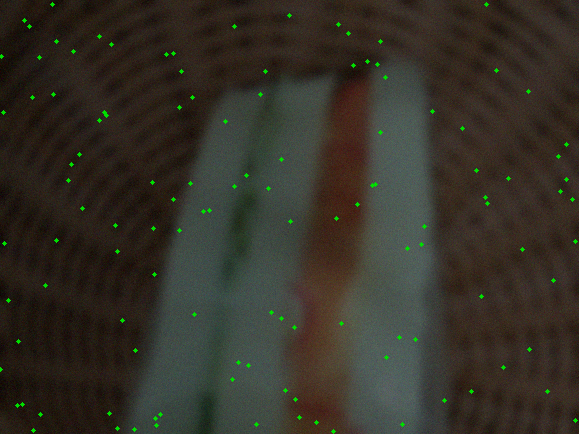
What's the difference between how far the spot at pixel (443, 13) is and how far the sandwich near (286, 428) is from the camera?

about 2.5 inches

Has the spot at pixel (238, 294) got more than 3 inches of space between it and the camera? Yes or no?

yes

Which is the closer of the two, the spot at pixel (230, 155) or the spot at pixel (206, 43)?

the spot at pixel (230, 155)

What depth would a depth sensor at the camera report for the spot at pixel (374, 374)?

about 5.2 inches

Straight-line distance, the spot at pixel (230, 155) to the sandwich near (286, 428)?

about 2.3 inches

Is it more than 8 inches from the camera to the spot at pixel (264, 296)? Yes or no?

no

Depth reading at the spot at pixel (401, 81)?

about 6.3 inches

